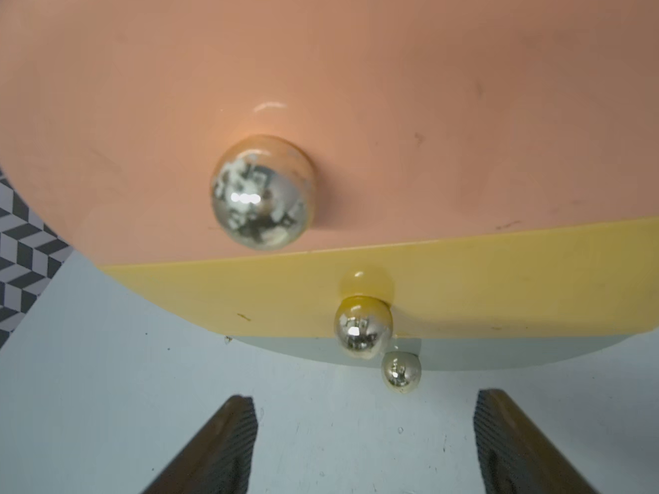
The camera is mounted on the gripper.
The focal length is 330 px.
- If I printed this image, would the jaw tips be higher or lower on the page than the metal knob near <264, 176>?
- Lower.
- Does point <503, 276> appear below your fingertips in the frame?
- No.
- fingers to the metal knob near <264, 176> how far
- Around 70 mm.
